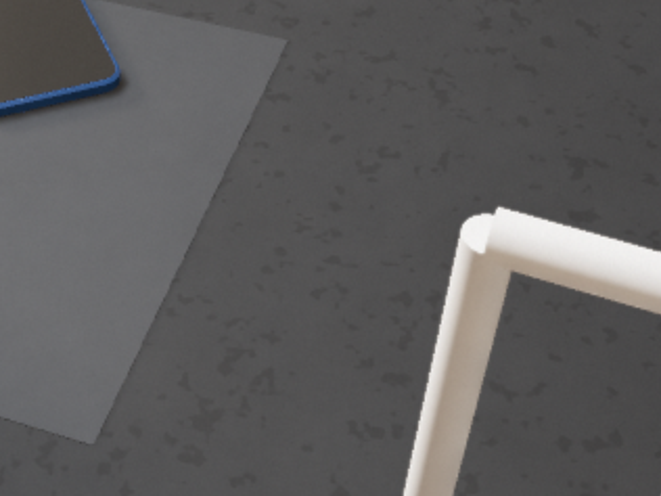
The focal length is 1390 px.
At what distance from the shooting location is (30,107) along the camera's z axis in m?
0.660

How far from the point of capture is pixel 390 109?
685 mm

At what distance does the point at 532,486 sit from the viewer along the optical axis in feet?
1.768

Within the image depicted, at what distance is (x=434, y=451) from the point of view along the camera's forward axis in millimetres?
313
